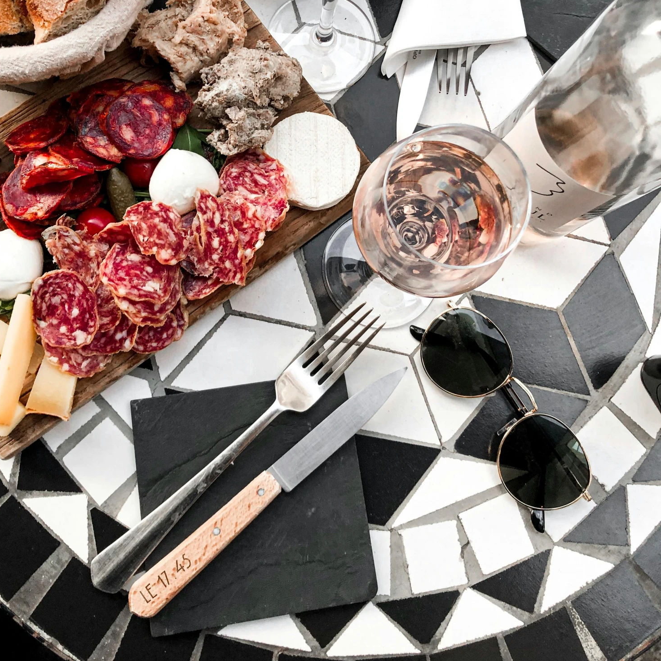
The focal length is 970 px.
Is the black slate plate at 282,536's width under 6.6 centimetres? Return a boolean.
Answer:
false
How long is the round sunglasses at 525,436 in actual size? I need it in centimeters.
Answer:
Somewhere around 13.0 centimetres.
If you measured the fork at 288,396 with a tape, what would you get along its longest side? I need it in centimeters.
Answer:
21.4 centimetres or so.
